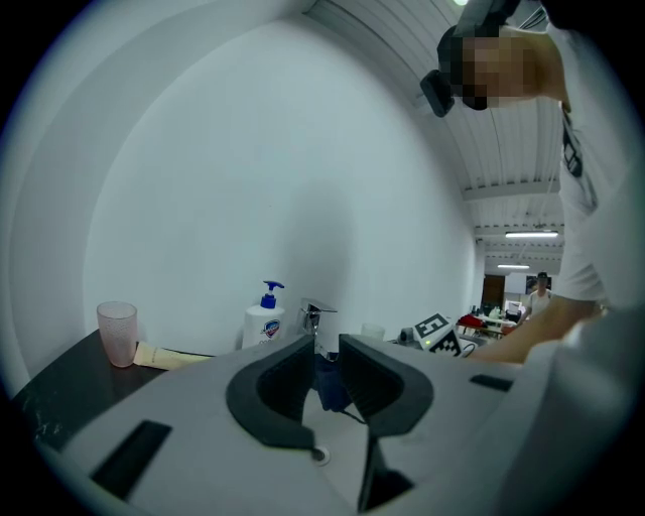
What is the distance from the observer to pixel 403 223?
0.687m

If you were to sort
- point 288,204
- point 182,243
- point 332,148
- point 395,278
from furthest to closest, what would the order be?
point 395,278
point 332,148
point 288,204
point 182,243

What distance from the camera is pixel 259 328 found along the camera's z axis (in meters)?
0.264

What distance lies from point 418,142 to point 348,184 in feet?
3.121

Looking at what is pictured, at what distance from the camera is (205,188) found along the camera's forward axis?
270 millimetres

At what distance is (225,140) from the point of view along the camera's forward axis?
27.7 centimetres

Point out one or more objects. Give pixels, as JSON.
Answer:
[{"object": "cloth", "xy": [327, 383]}]

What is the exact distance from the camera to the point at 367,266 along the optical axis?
54.8 centimetres

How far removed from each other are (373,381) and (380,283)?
0.573 meters

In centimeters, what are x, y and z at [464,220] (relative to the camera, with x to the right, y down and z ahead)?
(200.4, -54.5, 168.6)

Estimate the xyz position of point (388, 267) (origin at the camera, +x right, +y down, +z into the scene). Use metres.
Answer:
(0.278, 0.040, 0.624)

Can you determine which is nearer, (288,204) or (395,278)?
(288,204)

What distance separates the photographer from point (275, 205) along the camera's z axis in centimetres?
36.2

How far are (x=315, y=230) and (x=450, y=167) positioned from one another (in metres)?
2.225

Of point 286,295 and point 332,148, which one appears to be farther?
point 332,148

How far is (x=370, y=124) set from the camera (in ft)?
1.833

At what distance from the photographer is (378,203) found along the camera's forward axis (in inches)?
22.74

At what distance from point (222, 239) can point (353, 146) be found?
549 mm
